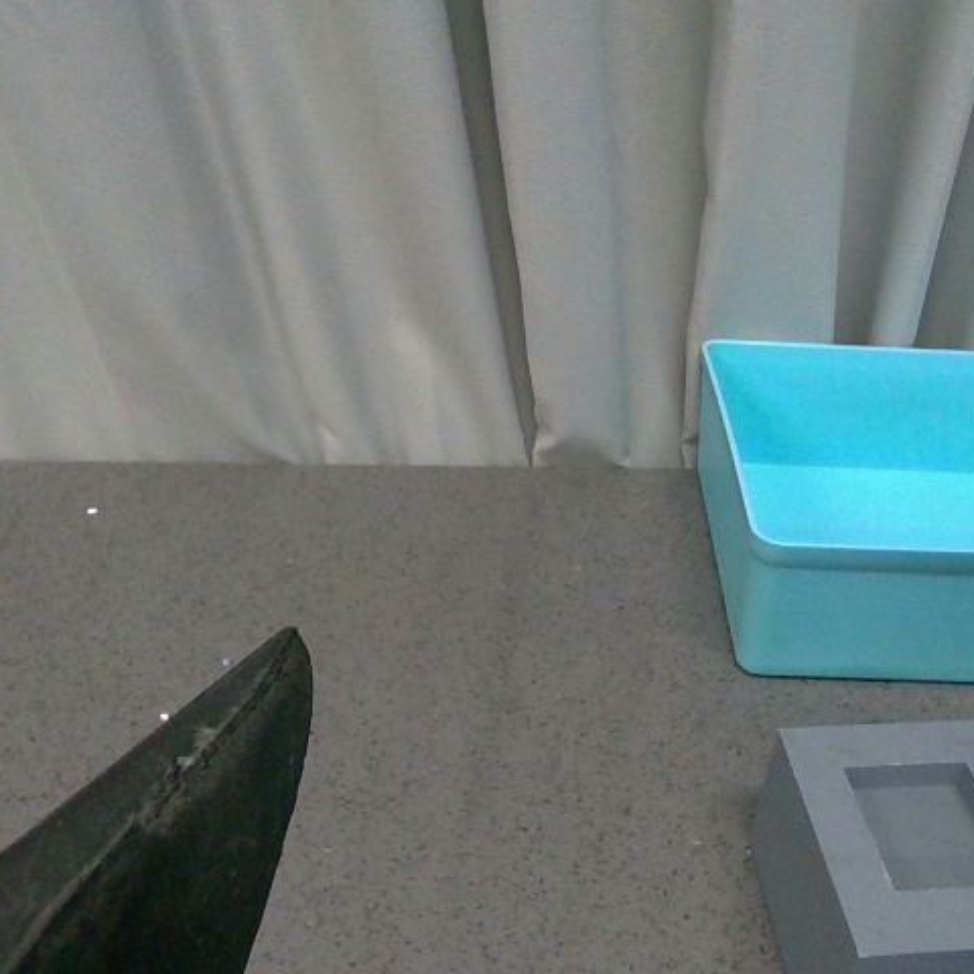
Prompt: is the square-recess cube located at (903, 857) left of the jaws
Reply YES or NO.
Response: NO

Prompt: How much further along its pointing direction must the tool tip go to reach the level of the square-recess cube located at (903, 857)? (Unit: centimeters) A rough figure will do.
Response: Estimated 11 centimeters.

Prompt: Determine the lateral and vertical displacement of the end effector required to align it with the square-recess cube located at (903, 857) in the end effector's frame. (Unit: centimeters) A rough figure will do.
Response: Move 11 centimeters right and 19 centimeters down.

